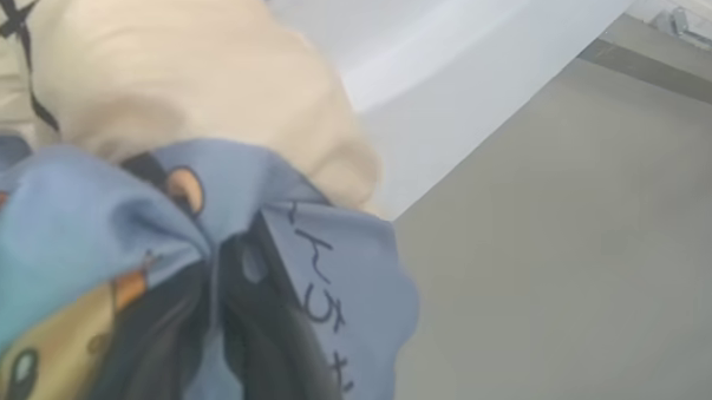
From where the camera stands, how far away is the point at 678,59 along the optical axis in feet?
6.175

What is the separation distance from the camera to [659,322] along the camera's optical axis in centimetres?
104.5

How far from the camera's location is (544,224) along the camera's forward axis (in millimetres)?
1034

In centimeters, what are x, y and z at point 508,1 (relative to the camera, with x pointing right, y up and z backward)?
(6.6, 8.7, -26.8)

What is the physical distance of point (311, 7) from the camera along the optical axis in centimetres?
24.6

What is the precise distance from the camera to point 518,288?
0.882 m

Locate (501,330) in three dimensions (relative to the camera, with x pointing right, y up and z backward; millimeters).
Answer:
(176, -164, -805)

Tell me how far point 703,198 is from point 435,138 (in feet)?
4.548

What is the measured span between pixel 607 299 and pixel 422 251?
0.356 m

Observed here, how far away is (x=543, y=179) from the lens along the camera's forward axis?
1.138 m

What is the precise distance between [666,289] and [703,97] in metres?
1.182

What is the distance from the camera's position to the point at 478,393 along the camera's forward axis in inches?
28.17

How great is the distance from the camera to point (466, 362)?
2.404 feet

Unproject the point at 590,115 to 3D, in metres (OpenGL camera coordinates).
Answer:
(0.531, 0.199, -1.469)

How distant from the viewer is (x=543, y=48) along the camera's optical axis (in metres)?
0.303
